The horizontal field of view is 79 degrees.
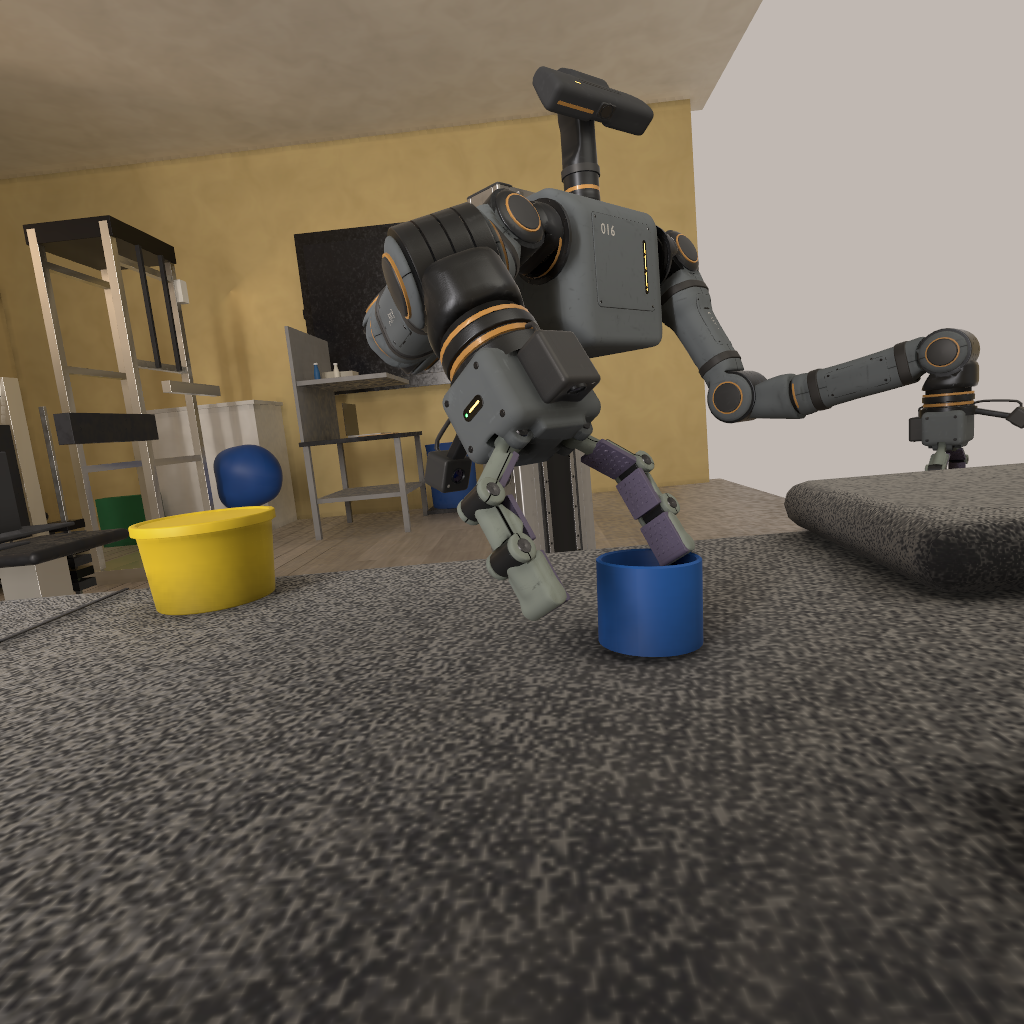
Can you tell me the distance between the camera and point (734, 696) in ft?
0.978

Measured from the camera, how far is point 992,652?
31.9 cm

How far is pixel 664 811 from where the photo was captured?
21.8cm

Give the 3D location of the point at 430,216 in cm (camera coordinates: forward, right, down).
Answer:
(37.7, -4.9, -17.9)

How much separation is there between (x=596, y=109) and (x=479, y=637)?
930 millimetres

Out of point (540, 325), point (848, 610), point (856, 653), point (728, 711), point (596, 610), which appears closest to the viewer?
point (728, 711)

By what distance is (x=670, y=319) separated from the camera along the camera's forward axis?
117.1cm

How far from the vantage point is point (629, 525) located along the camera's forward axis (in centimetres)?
477.6

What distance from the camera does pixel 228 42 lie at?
4817mm

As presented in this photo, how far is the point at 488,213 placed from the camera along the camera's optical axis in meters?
0.846

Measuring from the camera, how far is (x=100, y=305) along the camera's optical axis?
6.869 metres

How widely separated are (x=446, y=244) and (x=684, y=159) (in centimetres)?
728.9

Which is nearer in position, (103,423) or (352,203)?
(103,423)

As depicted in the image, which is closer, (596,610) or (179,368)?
(596,610)

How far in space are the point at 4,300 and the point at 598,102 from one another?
843.7cm

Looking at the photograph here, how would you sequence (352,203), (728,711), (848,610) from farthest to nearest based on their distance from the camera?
(352,203) > (848,610) > (728,711)

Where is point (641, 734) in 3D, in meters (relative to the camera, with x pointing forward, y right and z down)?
(0.271, 0.057, 0.097)

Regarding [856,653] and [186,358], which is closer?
[856,653]

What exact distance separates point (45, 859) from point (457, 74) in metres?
6.692

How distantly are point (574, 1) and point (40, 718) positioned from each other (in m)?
5.978

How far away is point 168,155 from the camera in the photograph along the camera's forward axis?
6.533 m

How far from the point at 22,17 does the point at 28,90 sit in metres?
1.043

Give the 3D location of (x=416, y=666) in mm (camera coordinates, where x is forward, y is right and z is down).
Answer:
(375, -58, 93)
